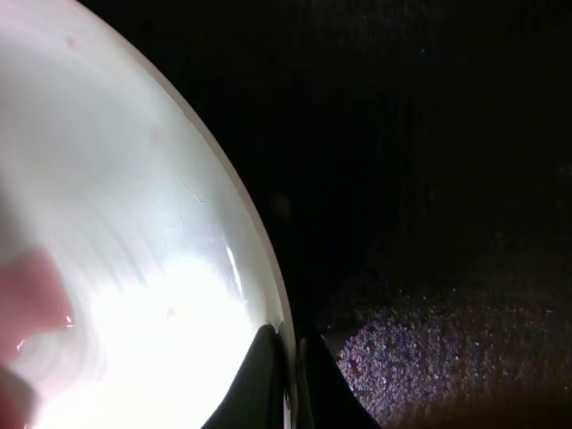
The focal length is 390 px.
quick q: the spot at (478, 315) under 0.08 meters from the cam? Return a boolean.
false
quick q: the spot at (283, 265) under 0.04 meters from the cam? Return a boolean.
false
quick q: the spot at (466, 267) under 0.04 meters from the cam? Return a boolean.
false
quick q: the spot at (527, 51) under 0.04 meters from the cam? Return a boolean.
false
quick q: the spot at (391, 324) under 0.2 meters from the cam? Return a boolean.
true
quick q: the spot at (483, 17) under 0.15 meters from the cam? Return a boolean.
true
